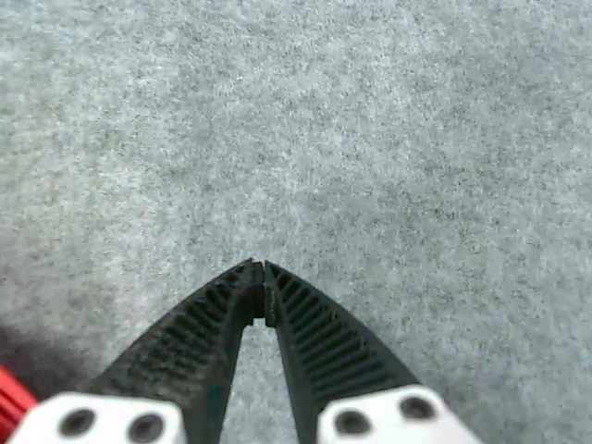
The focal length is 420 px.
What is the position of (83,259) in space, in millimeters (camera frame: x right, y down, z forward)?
(-80, 17, 162)

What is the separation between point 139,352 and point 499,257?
14.1 centimetres

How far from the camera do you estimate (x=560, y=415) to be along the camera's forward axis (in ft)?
0.522

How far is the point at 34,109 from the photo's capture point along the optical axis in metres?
0.171

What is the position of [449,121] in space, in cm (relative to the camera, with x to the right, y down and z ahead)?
(6.7, -4.0, 17.9)

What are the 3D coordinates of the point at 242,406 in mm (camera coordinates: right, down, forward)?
(-17, 70, 154)

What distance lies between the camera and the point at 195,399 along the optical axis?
0.263ft

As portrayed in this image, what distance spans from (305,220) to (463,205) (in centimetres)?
6.6

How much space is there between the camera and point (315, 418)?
0.264 ft

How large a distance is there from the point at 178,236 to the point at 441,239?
0.344ft

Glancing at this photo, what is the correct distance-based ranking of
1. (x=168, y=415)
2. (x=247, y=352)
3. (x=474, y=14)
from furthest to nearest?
(x=474, y=14), (x=247, y=352), (x=168, y=415)

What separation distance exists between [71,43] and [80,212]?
0.072m

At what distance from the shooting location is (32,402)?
141mm

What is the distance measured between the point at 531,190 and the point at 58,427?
0.180 m

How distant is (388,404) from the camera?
0.078m

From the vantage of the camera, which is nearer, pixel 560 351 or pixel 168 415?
pixel 168 415

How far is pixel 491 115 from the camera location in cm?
18.0

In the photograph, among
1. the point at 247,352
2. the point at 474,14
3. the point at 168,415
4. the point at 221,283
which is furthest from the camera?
the point at 474,14

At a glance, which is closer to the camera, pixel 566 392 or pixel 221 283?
pixel 221 283

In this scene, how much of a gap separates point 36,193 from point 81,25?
74 mm

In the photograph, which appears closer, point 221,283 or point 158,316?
point 221,283

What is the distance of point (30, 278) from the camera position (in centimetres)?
16.0

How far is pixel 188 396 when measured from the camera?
8.0 centimetres
